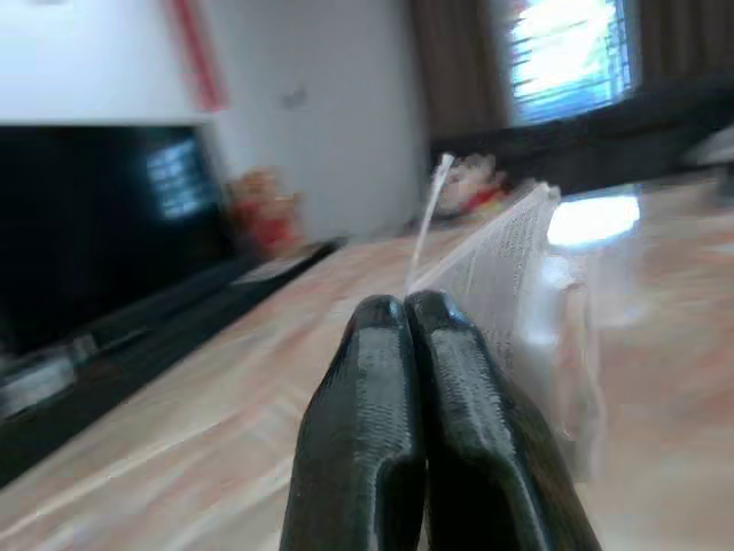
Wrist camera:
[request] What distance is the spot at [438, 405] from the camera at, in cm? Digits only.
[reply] 6.3
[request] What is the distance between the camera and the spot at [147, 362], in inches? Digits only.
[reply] 33.1
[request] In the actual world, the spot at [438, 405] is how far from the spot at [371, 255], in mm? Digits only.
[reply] 858
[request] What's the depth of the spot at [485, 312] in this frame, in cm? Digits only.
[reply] 10.6
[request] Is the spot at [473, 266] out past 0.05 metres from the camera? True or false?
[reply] True
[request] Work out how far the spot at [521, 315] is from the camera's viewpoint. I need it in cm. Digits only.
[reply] 10.1
